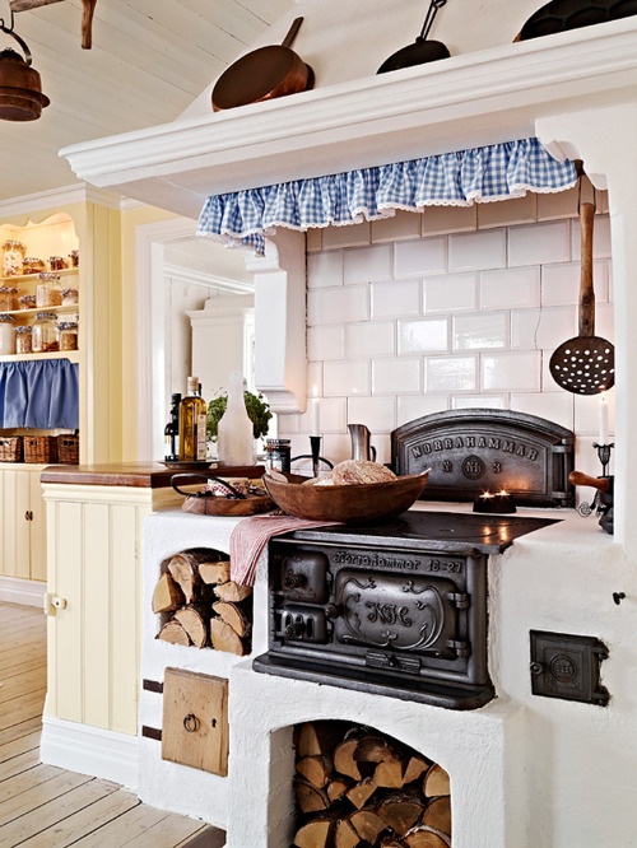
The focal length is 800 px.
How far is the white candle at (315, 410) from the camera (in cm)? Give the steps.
Edges: (315, 385), (315, 436)
True size ≈ 17.6 cm
Size in pixels = 436 - 385 = 51 px
Depth = focal length * true size / size in pixels = 800 * 17.6 / 51 = 276.1 cm
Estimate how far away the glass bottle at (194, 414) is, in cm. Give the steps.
Edges: (192, 376), (192, 463)
True size ≈ 31.6 cm
Size in pixels = 463 - 376 = 87 px
Depth = focal length * true size / size in pixels = 800 * 31.6 / 87 = 290.6 cm
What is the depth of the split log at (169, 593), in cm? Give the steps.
Edges: (167, 572), (167, 612)
True size ≈ 11.5 cm
Size in pixels = 612 - 572 = 40 px
Depth = focal length * true size / size in pixels = 800 * 11.5 / 40 = 230.0 cm
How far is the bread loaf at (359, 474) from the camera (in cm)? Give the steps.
Edges: (330, 475), (396, 475)
True size ≈ 16.8 cm
Size in pixels = 396 - 330 = 66 px
Depth = focal length * true size / size in pixels = 800 * 16.8 / 66 = 203.6 cm
